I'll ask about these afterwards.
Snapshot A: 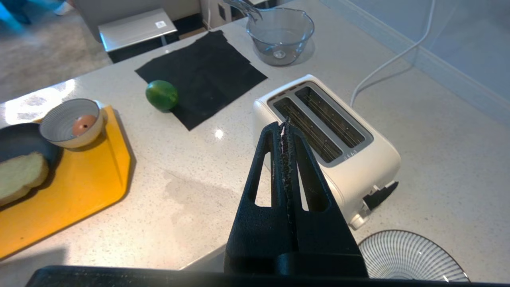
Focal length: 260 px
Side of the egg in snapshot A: left.
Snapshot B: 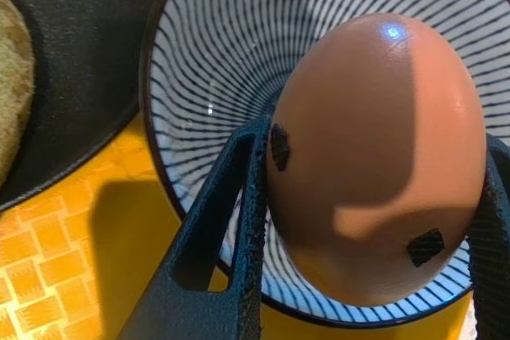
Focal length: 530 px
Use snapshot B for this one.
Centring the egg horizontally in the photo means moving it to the left.
